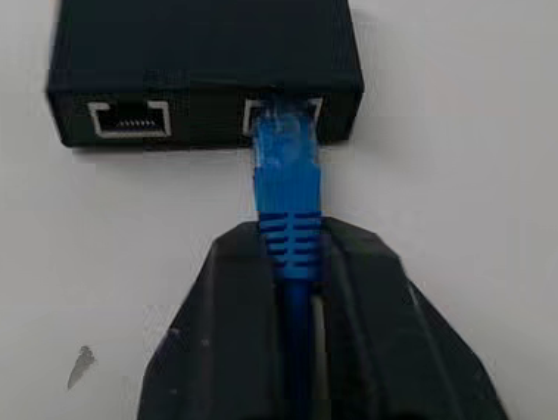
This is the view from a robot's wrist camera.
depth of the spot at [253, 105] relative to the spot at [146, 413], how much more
46 mm
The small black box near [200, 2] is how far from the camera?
114 mm
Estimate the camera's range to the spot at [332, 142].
124 mm
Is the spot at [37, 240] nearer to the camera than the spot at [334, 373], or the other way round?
the spot at [334, 373]
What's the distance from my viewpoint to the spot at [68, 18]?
108 mm
